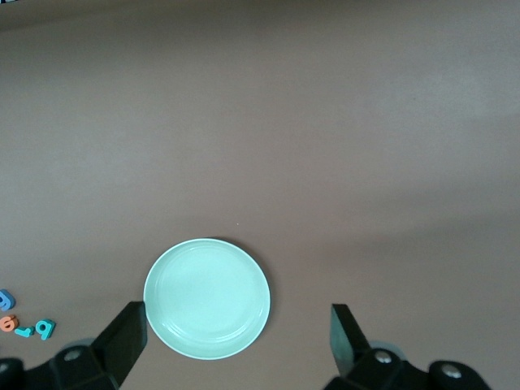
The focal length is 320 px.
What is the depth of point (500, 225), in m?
0.484
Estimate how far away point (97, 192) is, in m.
0.504
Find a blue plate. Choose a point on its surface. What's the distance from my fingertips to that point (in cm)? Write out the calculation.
Where the fingertips would meet: pixel (241, 310), depth ≈ 16.4 cm
Blue plate: pixel (208, 298), depth ≈ 51.3 cm
Ahead = object depth - fingertip depth = 51.3 - 16.4 = 34.9 cm
Right of the fingertips ≈ -7.7 cm
Down from the fingertips ≈ 10.7 cm
Total distance = √(ahead² + right² + down²) = √(34.9² + (-7.7)² + 10.7²) = 37.3 cm
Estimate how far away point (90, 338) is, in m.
0.532
